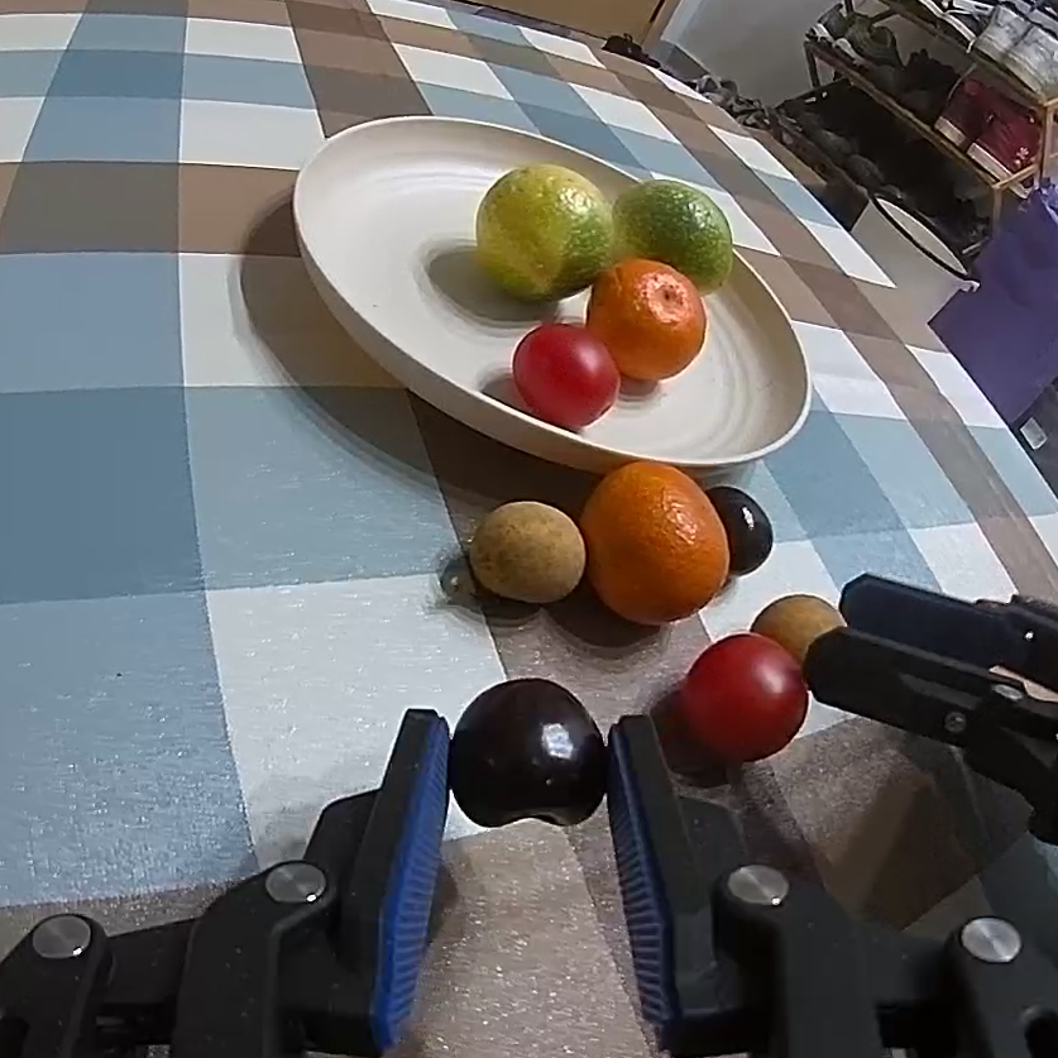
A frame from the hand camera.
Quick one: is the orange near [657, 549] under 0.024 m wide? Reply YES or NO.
NO
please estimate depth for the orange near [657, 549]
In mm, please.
approx. 198 mm
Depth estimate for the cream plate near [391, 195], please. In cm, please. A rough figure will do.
approx. 30 cm
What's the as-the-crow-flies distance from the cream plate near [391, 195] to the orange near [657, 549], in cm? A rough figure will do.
approx. 20 cm
